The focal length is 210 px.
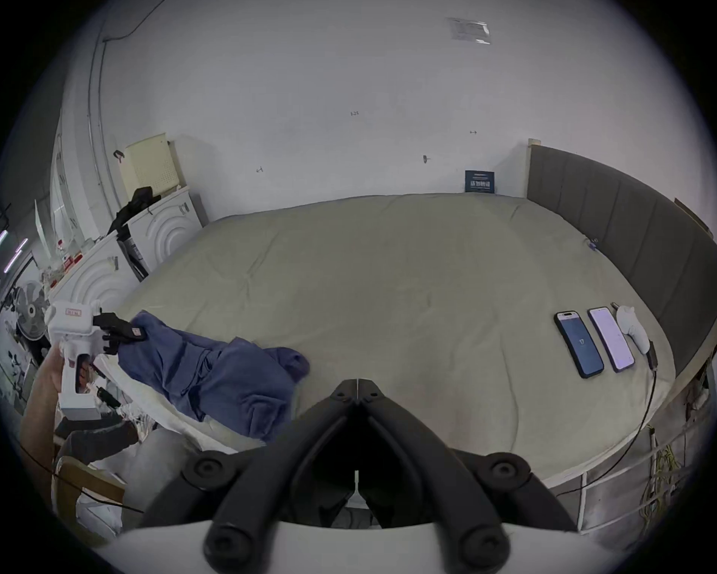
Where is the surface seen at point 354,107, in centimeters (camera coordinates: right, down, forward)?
(-2.4, -91.1, 84.5)

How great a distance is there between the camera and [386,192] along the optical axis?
44.03 inches

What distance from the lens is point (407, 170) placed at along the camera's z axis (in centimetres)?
102.3

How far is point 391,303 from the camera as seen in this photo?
0.42 m

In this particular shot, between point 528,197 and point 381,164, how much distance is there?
82.1 cm

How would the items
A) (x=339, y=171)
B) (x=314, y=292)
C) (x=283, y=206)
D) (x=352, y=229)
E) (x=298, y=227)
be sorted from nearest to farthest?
(x=314, y=292) → (x=352, y=229) → (x=298, y=227) → (x=339, y=171) → (x=283, y=206)

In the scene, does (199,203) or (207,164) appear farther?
(199,203)

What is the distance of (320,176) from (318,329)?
102.0 cm

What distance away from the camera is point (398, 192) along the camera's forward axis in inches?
43.57

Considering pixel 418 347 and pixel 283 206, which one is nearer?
pixel 418 347

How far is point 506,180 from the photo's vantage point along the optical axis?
0.93m

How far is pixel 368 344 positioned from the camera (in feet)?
1.15

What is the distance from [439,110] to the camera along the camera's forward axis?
78.9 centimetres

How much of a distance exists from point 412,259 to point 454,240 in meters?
0.16

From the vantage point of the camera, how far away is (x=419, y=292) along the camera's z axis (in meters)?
0.43

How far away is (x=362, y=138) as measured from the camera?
948 millimetres

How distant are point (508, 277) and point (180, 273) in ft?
3.71

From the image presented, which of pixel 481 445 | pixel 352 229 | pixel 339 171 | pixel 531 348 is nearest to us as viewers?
pixel 481 445

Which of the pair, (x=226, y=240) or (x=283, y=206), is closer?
(x=226, y=240)

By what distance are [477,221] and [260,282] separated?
730mm

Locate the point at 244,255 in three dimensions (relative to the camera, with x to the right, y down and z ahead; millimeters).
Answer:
(-410, -114, 699)

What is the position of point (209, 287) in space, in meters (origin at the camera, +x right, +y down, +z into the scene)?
(-0.467, 0.000, 0.572)

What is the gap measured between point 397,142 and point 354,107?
0.954 ft
